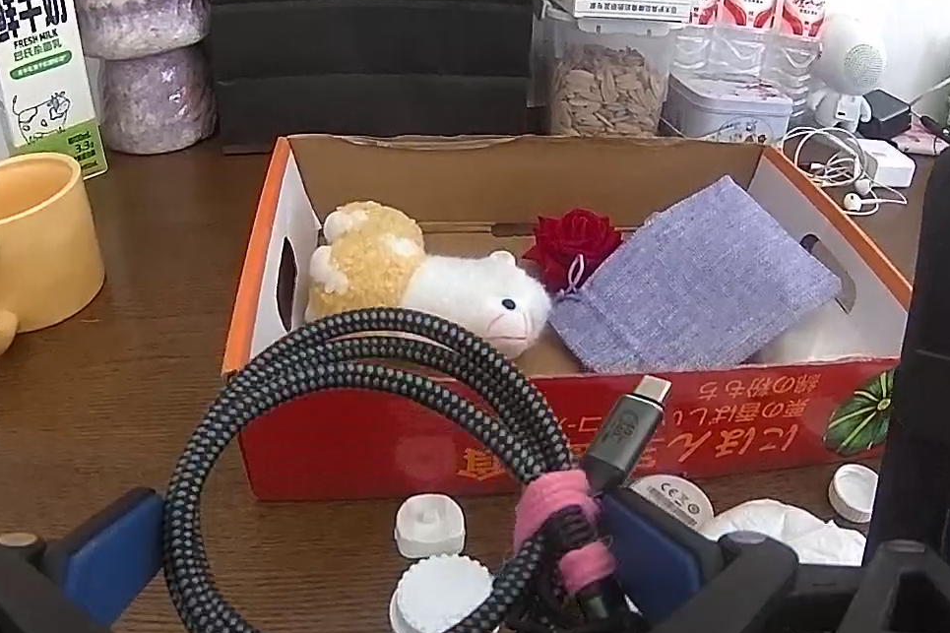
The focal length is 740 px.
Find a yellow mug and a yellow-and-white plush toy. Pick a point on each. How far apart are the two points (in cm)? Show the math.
Yellow mug: pixel (20, 235), depth ≈ 36.7 cm
Yellow-and-white plush toy: pixel (369, 262), depth ≈ 34.7 cm
Offset across the image ≈ 19.3 cm
Depth offset = 36.7 - 34.7 = 2.0 cm
Distance = √(offset across the image² + depth offset²) = √(19.3² + 2.0²) = 19.4 cm
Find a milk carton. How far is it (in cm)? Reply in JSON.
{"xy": [25, 4], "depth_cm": 46.6}
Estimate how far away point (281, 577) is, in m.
0.275
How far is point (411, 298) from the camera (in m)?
0.346
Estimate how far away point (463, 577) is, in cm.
25.5
